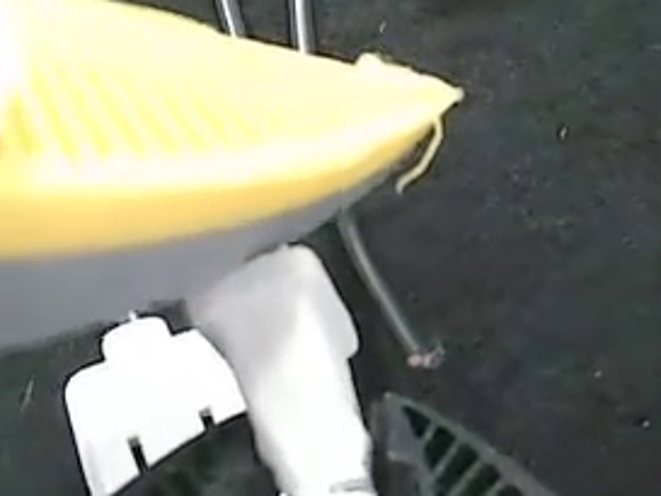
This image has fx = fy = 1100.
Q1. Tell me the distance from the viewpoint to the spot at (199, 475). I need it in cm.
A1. Approximately 11.3 centimetres

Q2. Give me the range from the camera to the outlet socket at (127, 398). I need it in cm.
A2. Approximately 18.2 centimetres

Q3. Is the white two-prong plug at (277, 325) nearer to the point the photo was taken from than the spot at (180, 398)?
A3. Yes

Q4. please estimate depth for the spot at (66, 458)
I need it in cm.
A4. Approximately 19.5 centimetres

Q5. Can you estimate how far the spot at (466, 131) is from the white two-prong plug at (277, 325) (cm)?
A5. Approximately 11.6 centimetres

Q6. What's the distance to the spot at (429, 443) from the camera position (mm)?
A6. Approximately 119 millimetres

